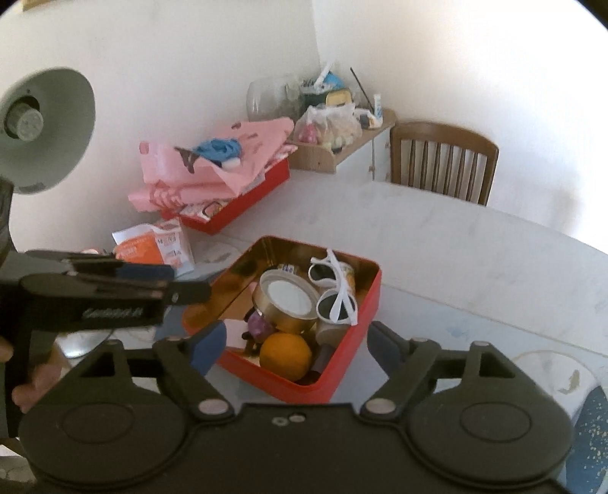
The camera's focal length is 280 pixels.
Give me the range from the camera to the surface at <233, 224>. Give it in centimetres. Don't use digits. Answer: Fifty-seven centimetres
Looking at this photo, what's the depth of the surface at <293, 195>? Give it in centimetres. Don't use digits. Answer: Sixty-three centimetres
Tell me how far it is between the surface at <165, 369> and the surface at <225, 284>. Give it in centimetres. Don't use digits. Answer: Thirty centimetres
